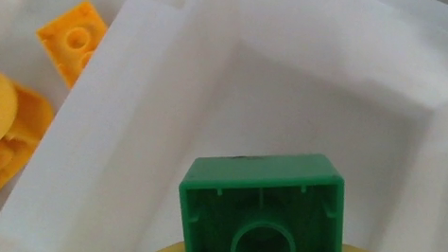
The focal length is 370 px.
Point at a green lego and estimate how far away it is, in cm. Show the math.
Location: (262, 218)
Edge pixels: (186, 250), (340, 250)
Apparent span = 340 - 186 = 154 px
Real span: about 3.1 cm
Distance from the camera = focal length * real span / apparent span = 370 * 3.1 / 154 = 7.4 cm
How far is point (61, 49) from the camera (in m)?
0.19
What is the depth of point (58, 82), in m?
0.20
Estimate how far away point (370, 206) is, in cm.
17.7
